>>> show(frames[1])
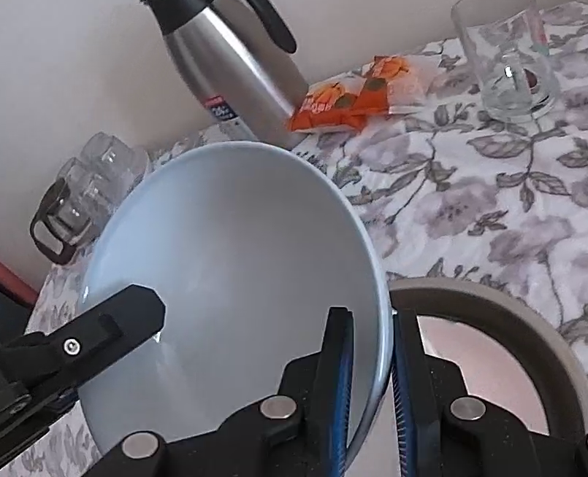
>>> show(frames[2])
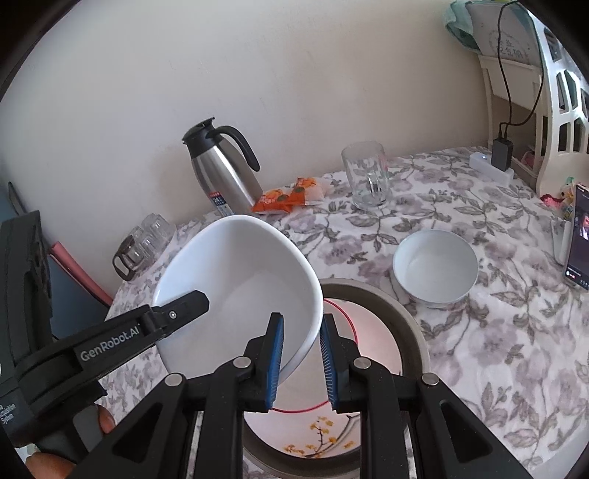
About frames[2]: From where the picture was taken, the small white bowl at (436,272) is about 26.3 cm away.
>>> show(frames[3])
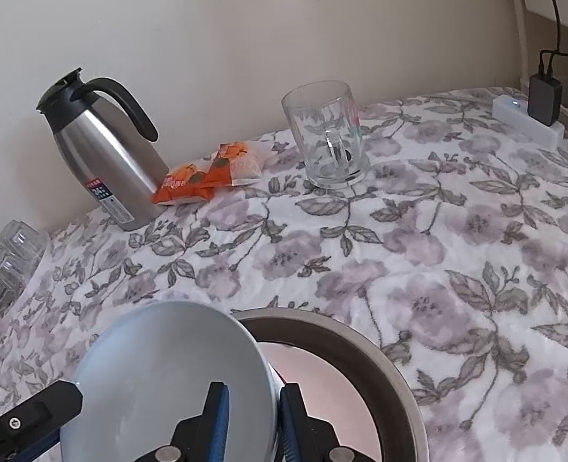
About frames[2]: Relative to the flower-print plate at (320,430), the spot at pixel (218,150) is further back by 25.6 cm.
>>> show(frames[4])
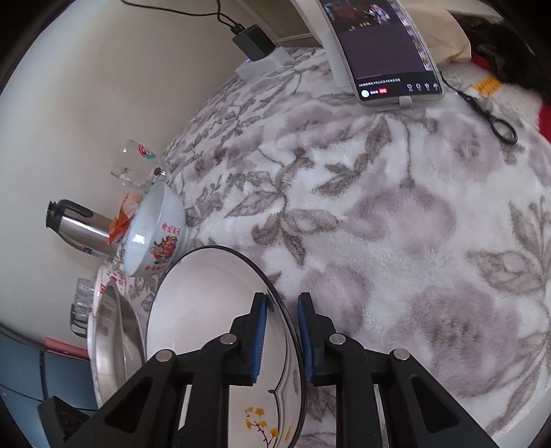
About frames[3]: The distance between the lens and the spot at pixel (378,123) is 48.1 cm.
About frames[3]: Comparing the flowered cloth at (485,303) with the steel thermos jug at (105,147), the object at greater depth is the steel thermos jug.
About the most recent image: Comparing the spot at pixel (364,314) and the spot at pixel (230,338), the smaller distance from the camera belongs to the spot at pixel (230,338).
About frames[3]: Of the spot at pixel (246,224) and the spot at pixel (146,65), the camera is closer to the spot at pixel (246,224).
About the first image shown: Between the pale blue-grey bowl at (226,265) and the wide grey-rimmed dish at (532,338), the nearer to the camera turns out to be the pale blue-grey bowl.
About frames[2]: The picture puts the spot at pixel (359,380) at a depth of 6.9 cm.
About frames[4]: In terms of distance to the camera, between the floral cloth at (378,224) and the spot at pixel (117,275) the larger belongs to the spot at pixel (117,275).
